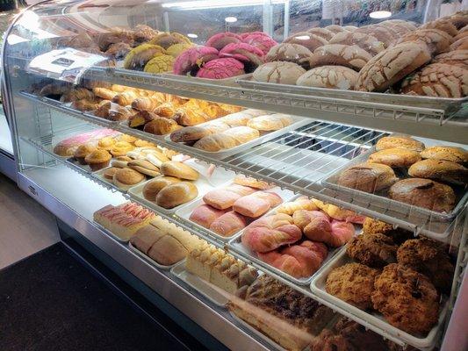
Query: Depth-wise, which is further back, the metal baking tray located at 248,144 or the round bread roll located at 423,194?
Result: The metal baking tray is more distant.
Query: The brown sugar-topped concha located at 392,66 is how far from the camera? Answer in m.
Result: Around 1.016 m.
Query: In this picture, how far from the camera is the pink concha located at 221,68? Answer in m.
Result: Maybe 1.342 m.
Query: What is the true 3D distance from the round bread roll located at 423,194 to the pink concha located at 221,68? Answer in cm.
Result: About 54.1 cm.
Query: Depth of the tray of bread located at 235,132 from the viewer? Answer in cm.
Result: The camera is 149.5 cm from the tray of bread located at 235,132.
